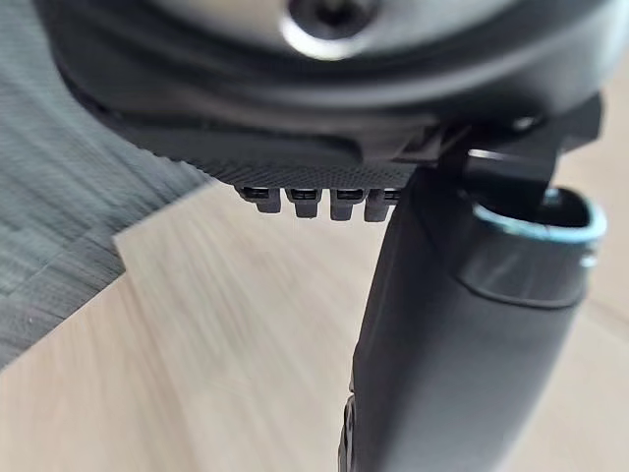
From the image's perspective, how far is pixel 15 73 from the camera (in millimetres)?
424

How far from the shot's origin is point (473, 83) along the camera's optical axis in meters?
0.04

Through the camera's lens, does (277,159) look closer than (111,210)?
Yes

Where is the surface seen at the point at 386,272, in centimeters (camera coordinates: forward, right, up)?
(6.2, 1.3, -0.5)

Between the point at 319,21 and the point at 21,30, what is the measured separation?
654 millimetres

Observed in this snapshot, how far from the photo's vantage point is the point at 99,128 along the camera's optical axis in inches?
21.37

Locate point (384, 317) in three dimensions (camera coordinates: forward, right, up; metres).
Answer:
(0.061, 0.012, -0.014)

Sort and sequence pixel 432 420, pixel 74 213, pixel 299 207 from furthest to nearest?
pixel 74 213 → pixel 299 207 → pixel 432 420

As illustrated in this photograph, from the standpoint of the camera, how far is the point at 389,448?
0.202 ft

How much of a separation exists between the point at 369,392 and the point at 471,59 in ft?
0.21

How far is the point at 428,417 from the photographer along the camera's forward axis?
5.7 centimetres

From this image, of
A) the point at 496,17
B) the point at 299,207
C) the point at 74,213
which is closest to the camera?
the point at 496,17

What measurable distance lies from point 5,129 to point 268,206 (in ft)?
1.95

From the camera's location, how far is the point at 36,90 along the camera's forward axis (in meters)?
0.46

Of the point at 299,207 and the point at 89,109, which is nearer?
the point at 89,109

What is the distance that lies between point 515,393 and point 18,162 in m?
0.72

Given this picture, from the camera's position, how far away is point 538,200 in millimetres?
49

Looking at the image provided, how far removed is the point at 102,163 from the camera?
1.886ft

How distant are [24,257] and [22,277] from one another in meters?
0.05

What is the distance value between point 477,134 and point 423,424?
0.05 meters

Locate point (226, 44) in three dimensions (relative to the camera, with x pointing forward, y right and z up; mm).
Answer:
(39, -14, 28)

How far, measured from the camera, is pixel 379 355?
2.43 inches

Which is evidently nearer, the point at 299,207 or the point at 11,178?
the point at 299,207
